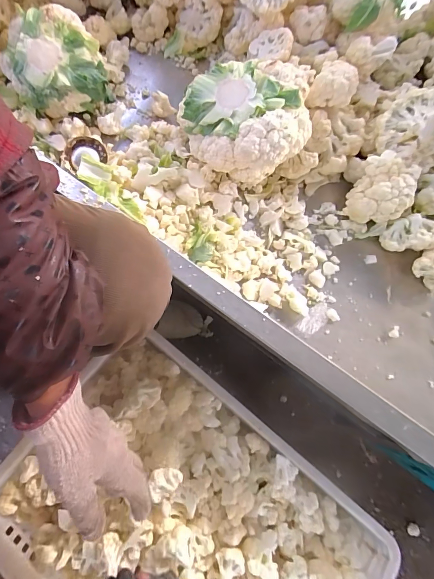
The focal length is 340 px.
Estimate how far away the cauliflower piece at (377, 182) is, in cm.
54.4
